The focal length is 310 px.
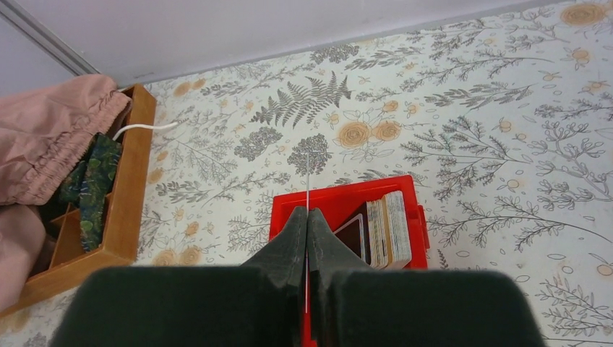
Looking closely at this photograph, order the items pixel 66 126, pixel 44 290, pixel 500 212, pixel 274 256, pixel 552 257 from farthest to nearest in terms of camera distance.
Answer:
pixel 66 126 > pixel 44 290 > pixel 500 212 > pixel 552 257 > pixel 274 256

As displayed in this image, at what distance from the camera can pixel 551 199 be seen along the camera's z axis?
0.875 feet

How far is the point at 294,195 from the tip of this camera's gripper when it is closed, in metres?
0.12

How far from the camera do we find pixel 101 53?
651 millimetres

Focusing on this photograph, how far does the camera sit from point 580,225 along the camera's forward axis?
249 mm

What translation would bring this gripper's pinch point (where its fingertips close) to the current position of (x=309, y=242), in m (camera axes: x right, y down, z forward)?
(0.001, 0.003, -0.050)

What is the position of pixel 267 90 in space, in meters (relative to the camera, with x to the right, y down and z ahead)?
(-0.066, -0.137, 0.496)

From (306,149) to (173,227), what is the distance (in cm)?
20.6

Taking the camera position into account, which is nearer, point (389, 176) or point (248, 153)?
point (389, 176)

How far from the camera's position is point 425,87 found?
383 millimetres

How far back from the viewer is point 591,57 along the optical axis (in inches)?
12.68

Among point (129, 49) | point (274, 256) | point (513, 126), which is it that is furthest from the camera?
point (129, 49)

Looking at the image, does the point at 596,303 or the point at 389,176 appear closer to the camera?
the point at 596,303

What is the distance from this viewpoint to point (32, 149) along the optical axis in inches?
16.17

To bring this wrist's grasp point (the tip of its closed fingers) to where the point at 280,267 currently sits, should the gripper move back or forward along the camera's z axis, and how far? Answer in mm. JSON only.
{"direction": "back", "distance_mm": 72}

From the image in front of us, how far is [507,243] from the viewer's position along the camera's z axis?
0.858 feet

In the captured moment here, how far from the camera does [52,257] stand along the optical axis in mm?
401

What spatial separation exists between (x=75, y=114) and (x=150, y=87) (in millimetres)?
200

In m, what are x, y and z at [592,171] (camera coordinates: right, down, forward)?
(0.244, -0.005, 0.266)

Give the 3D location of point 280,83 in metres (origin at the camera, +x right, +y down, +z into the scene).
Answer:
(-0.047, -0.148, 0.495)

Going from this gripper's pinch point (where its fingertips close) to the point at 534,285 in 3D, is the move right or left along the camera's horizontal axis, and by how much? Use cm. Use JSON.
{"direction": "right", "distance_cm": 17.6}

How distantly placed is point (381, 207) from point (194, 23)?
0.49m

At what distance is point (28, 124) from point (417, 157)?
0.51m

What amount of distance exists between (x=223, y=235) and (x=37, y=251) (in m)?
0.25

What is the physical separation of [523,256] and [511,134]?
0.12 metres

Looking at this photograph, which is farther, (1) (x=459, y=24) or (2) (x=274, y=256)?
(1) (x=459, y=24)

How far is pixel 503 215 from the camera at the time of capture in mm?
275
